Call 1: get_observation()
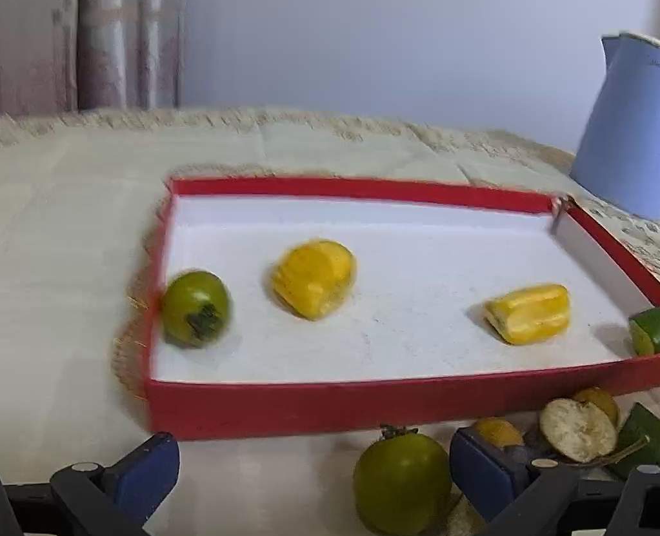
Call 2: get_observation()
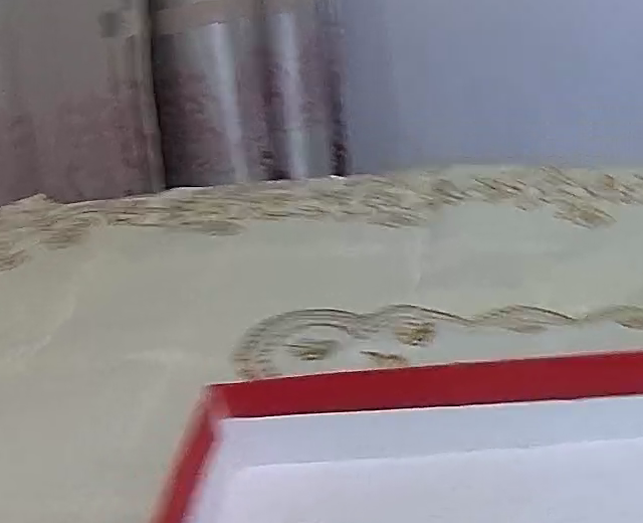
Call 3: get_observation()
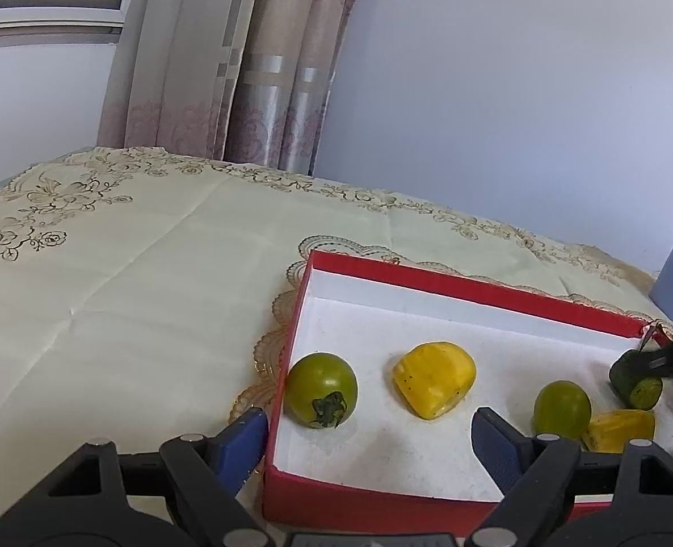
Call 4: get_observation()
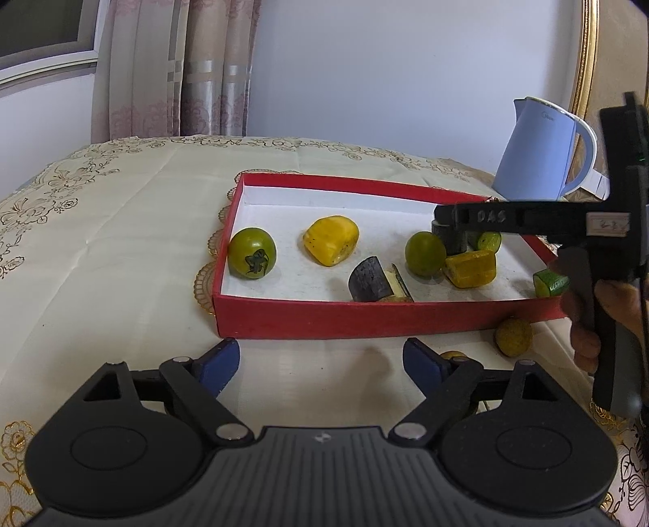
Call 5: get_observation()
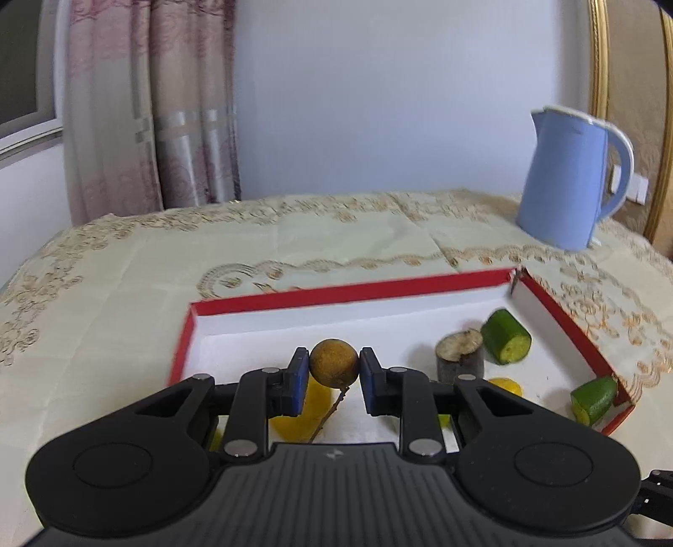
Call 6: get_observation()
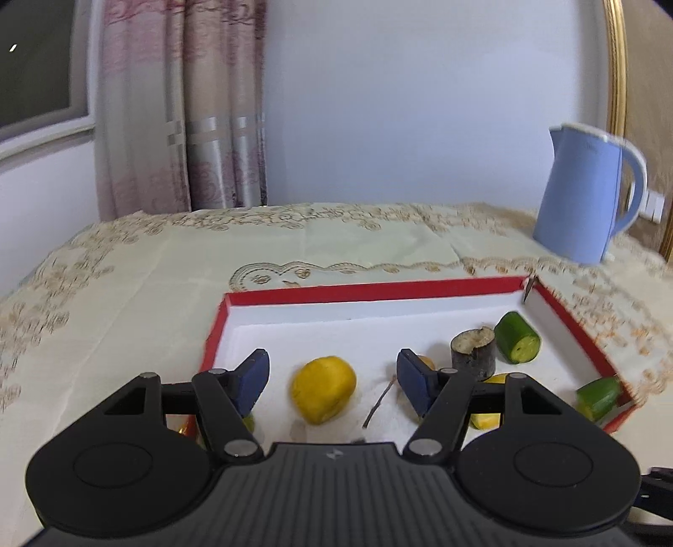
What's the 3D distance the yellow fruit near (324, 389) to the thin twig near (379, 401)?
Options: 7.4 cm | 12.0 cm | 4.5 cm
4.5 cm
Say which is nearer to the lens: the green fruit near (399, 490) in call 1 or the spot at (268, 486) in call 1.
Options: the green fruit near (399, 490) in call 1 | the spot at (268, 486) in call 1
the green fruit near (399, 490) in call 1
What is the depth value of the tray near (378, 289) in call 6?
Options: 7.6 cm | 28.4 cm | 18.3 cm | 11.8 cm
28.4 cm
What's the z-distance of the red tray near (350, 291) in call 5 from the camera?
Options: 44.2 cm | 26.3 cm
26.3 cm
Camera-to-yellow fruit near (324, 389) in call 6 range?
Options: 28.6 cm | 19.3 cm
19.3 cm
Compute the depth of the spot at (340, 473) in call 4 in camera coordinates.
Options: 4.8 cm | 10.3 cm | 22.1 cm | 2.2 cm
4.8 cm
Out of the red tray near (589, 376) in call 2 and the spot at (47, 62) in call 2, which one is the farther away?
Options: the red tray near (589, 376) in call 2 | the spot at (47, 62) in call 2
the spot at (47, 62) in call 2
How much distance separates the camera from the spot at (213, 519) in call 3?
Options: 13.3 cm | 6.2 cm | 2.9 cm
6.2 cm
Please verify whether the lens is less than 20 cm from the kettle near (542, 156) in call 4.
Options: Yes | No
No
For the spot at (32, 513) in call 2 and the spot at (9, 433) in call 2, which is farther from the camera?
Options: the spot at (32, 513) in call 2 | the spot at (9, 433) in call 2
the spot at (9, 433) in call 2
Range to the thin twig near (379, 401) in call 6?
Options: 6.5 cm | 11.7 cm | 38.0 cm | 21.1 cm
21.1 cm
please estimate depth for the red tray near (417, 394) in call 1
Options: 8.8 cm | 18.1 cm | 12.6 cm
18.1 cm
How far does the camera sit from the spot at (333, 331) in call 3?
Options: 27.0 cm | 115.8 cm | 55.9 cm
27.0 cm
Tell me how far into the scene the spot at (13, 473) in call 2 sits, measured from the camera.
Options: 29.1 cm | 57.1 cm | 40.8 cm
29.1 cm
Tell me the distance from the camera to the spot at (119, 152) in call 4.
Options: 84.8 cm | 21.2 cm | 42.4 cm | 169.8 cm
42.4 cm
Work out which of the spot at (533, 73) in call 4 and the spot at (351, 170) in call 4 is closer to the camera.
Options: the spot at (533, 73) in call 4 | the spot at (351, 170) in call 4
the spot at (351, 170) in call 4
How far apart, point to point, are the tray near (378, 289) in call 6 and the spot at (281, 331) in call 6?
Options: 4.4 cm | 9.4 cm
9.4 cm
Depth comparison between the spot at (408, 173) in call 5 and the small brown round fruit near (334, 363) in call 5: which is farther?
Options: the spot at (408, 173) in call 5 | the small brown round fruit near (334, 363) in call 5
the spot at (408, 173) in call 5
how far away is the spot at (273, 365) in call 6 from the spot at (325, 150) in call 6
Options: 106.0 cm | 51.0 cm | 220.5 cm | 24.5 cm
106.0 cm
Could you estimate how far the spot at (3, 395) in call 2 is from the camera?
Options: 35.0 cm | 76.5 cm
35.0 cm
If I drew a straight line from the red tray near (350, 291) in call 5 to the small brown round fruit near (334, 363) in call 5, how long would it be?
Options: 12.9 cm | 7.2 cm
12.9 cm
